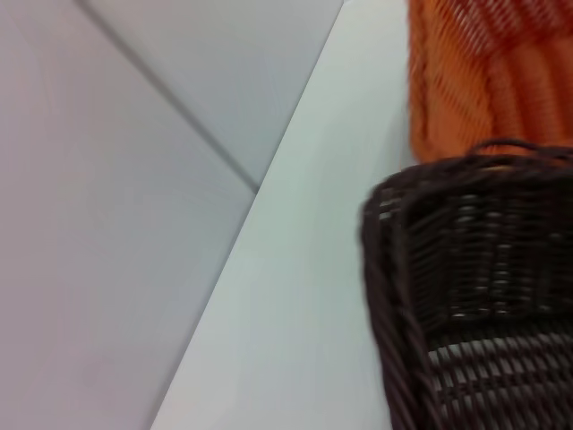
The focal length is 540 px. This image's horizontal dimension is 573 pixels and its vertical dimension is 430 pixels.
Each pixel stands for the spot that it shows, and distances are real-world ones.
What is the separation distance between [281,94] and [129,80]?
0.172m

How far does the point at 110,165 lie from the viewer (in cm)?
37.4

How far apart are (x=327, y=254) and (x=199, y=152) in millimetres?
132

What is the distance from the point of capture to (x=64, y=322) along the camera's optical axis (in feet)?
1.187

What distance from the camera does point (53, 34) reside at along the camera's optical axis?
1.087 feet

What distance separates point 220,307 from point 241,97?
7.15 inches

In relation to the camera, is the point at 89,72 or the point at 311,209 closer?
the point at 89,72

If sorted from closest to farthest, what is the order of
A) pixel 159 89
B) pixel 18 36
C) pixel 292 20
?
pixel 18 36 → pixel 159 89 → pixel 292 20

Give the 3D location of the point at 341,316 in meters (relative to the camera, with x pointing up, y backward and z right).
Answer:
(-0.071, -0.389, 0.044)

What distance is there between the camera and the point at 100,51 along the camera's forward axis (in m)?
0.359

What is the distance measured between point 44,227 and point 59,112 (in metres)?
0.072

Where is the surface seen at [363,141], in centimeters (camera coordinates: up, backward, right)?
(6.4, -46.1, 7.0)

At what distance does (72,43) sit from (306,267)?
22.7 cm

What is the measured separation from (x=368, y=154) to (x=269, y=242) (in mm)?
110

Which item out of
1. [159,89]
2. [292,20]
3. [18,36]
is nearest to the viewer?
[18,36]

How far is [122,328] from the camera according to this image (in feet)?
1.320

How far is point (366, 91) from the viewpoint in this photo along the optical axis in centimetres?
48.6

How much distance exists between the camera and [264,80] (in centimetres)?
49.4

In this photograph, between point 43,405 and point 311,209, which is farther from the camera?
point 311,209

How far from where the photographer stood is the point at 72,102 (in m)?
0.348

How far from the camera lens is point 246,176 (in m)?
0.493

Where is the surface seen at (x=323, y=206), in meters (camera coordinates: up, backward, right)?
(0.009, -0.449, 0.036)
